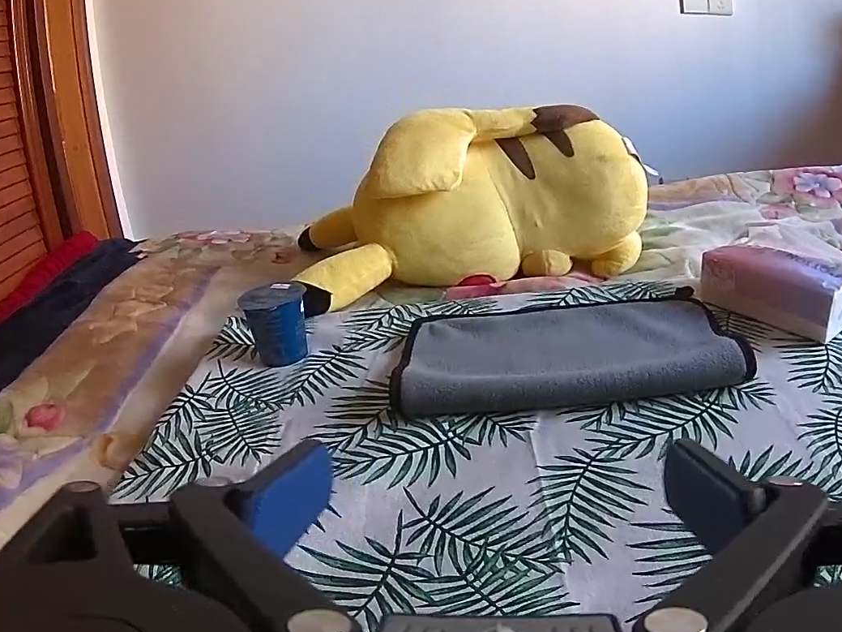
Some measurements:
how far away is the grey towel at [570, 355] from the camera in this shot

~20.4in.

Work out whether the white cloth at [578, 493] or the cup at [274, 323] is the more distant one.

The cup.

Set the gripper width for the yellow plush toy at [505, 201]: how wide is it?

~8.6in.

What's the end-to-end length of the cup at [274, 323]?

~3.2in.

